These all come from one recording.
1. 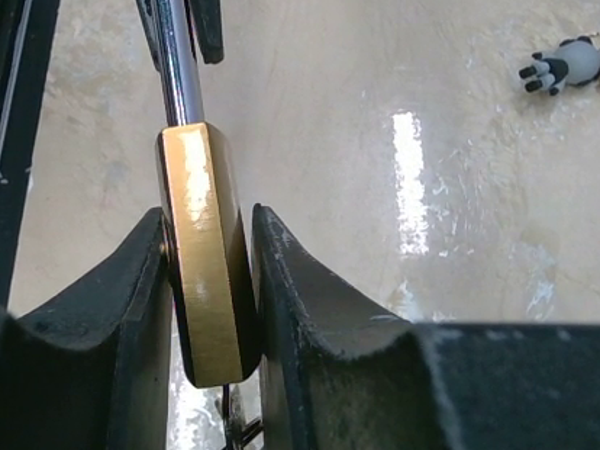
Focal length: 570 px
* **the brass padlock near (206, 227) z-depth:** 4.2 inches
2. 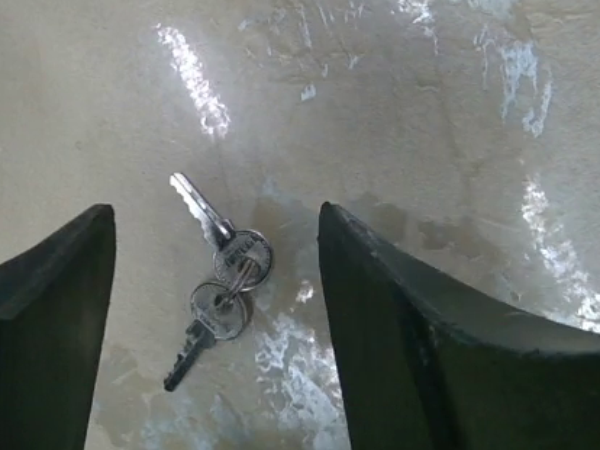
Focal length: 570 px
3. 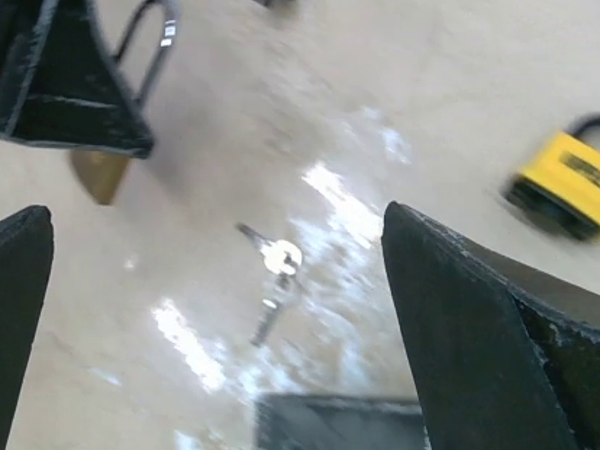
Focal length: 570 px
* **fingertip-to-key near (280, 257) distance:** 7.9 inches
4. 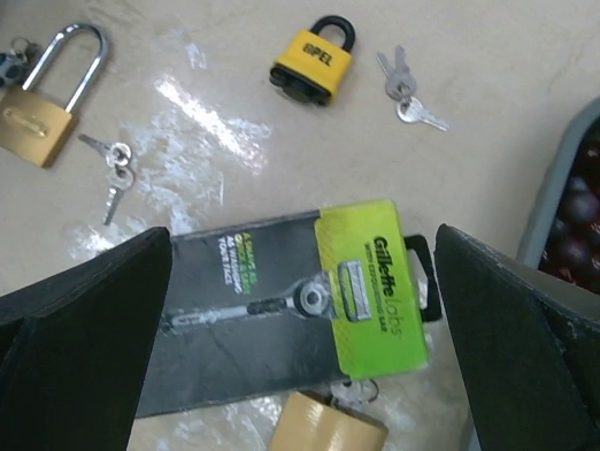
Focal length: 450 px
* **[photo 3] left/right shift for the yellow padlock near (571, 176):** 6.8 inches right
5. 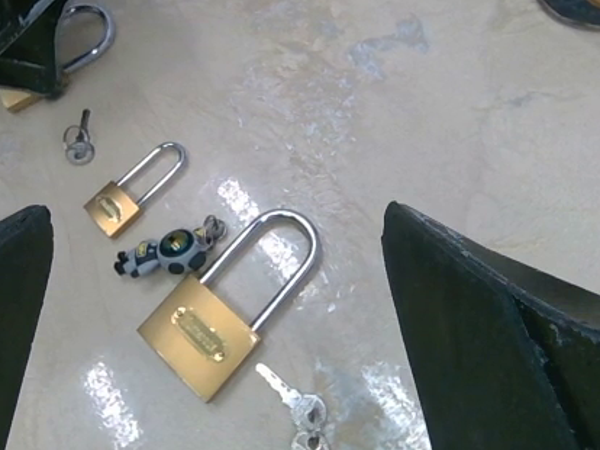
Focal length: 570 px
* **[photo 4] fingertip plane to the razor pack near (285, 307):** 1.1 inches
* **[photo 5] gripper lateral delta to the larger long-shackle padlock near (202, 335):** 0.3 inches left
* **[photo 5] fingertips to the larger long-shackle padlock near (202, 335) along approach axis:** 1.5 inches
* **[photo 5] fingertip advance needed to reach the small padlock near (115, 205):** 4.8 inches
